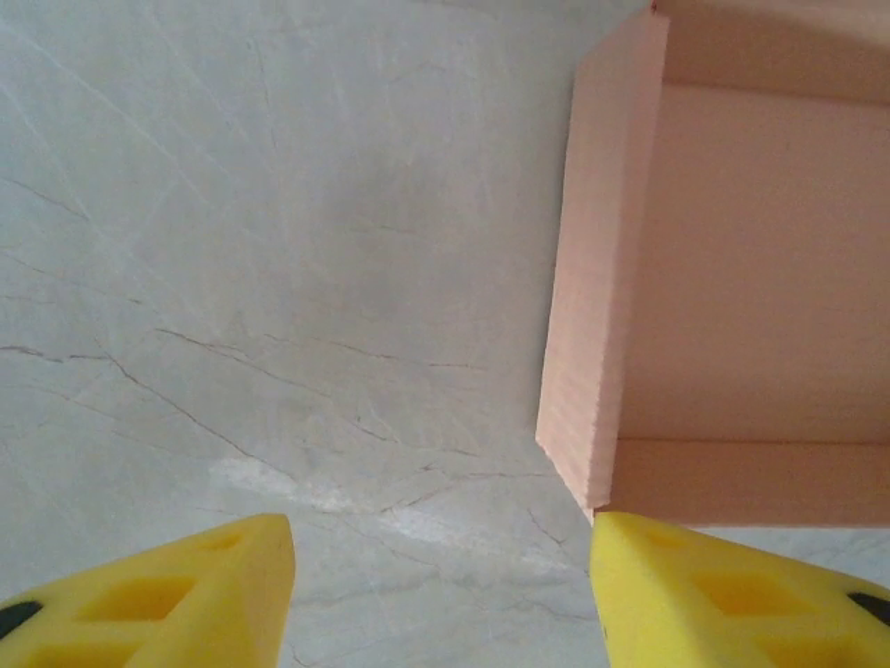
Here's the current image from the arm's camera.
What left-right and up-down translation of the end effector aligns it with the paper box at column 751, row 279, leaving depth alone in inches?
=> right: 3.6; up: 0.7
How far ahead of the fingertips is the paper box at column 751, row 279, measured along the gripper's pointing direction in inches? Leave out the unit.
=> 3.1
